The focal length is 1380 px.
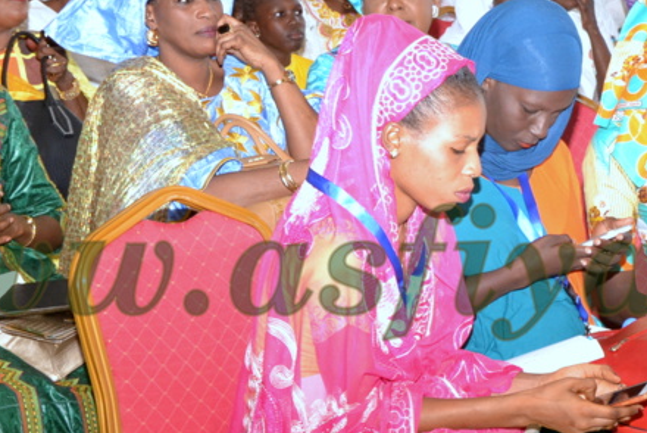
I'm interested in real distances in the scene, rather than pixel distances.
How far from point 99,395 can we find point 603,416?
2.72ft

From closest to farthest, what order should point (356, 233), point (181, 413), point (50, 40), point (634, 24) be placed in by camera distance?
point (356, 233) → point (181, 413) → point (634, 24) → point (50, 40)

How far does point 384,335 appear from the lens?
214cm

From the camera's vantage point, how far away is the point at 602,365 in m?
2.14

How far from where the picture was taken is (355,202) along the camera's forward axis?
2.05m

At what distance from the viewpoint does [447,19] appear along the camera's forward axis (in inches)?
226

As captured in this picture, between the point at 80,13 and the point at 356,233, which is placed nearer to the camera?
the point at 356,233

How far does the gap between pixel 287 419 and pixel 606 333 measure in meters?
0.75

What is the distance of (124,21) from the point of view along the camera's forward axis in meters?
3.32

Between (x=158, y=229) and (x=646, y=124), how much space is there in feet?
3.56

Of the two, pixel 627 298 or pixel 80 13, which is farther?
pixel 80 13

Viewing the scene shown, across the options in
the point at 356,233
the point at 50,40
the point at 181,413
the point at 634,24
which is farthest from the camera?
the point at 50,40

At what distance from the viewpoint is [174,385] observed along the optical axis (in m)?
2.40

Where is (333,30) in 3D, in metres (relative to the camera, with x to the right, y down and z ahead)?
(0.04, -0.66, 4.91)

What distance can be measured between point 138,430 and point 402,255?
1.82 ft

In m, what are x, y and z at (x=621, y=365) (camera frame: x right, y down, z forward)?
(0.50, 0.25, 2.30)

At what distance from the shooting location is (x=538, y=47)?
264 cm

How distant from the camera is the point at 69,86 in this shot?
12.9ft

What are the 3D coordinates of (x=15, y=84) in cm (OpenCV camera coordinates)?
(-85, -37, 396)

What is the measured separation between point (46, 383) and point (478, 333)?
0.84 meters

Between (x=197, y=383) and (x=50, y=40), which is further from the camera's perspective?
(x=50, y=40)

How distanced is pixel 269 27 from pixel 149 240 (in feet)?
6.83

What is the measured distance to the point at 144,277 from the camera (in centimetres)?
238
